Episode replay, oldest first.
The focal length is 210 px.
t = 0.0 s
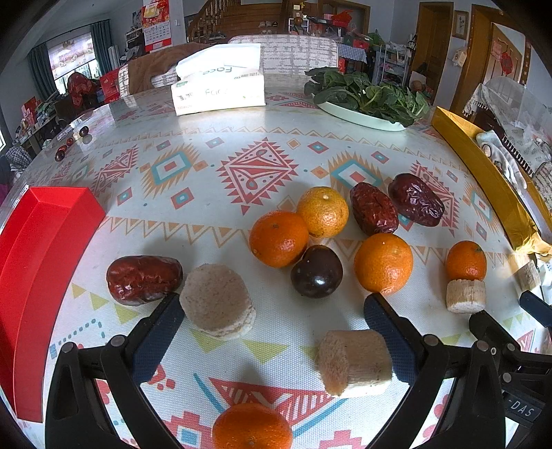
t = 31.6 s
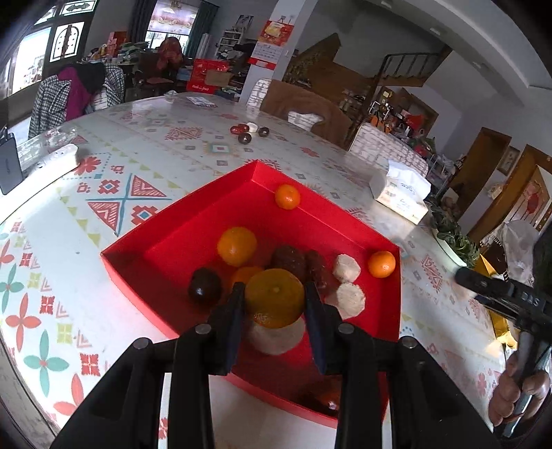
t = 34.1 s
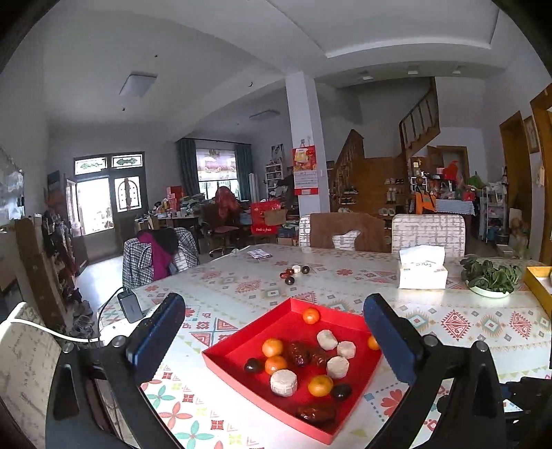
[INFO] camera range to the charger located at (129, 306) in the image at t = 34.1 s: 36.3 cm.
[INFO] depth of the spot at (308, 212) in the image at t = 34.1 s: 283.3 cm.
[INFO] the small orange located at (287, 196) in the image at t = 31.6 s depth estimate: 25.9 cm.
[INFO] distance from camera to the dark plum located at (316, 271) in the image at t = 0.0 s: 10.2 cm.
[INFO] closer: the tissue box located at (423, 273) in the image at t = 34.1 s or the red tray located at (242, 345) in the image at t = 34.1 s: The red tray.
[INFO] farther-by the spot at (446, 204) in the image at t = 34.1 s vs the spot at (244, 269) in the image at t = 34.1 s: 134.5 cm.
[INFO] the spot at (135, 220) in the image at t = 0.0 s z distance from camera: 15.0 cm.
